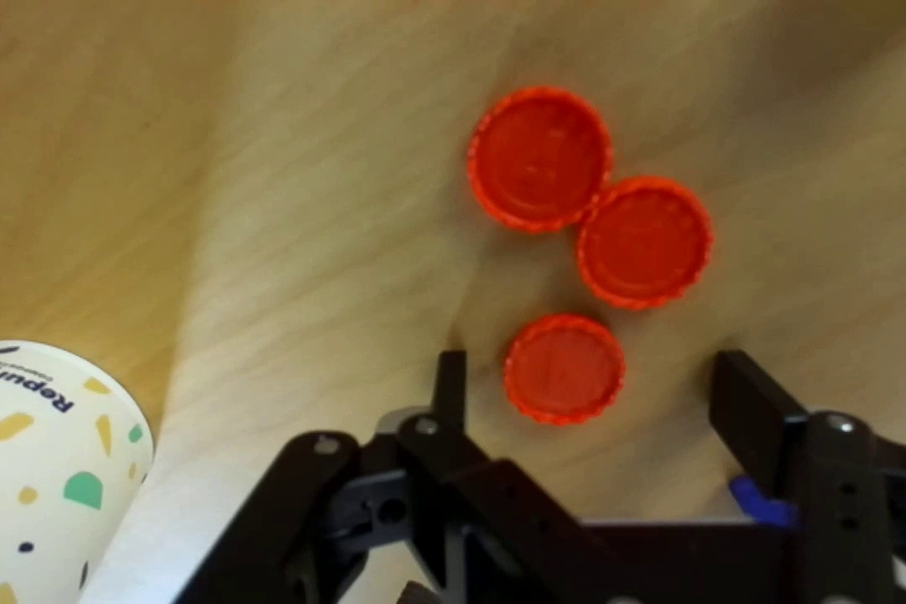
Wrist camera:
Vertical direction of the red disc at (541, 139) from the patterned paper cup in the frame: up
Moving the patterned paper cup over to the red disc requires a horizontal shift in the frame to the right.
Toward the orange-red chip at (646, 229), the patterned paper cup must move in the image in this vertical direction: up.
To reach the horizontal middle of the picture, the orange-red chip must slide left.
